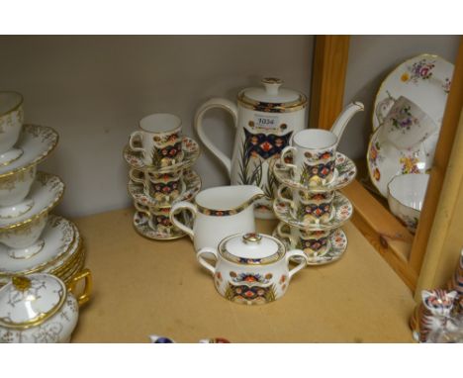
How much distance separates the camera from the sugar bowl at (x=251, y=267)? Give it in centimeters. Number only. 98.8
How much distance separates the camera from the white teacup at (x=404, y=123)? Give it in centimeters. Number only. 122.5
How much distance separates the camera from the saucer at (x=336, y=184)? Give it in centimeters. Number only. 103.4
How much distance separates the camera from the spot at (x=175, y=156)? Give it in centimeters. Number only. 108.7
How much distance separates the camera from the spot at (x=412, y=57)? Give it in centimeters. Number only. 124.6
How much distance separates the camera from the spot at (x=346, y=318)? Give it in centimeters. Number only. 100.1
